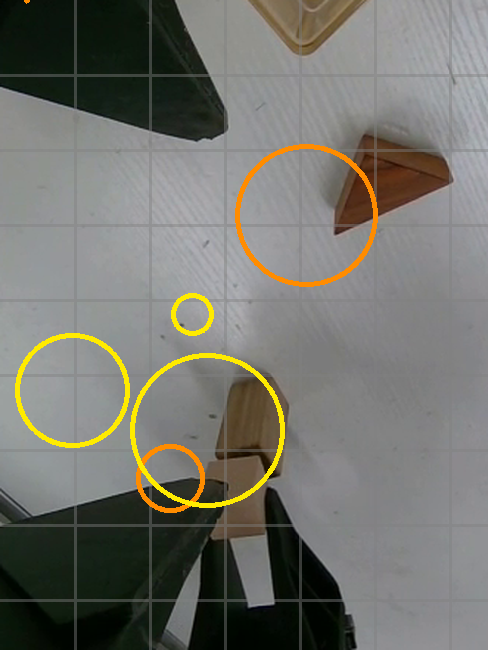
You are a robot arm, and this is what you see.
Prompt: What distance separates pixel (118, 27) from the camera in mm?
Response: 99 mm

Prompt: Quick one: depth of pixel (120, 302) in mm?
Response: 352 mm

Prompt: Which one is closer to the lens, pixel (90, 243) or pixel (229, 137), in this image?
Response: pixel (229, 137)

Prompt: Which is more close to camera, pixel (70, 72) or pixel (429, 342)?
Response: pixel (70, 72)

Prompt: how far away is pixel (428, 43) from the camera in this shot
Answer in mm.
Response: 246 mm

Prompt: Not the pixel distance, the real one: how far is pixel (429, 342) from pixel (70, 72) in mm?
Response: 270 mm

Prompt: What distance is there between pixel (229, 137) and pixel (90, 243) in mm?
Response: 103 mm

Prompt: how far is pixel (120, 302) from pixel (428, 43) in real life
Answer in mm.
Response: 217 mm

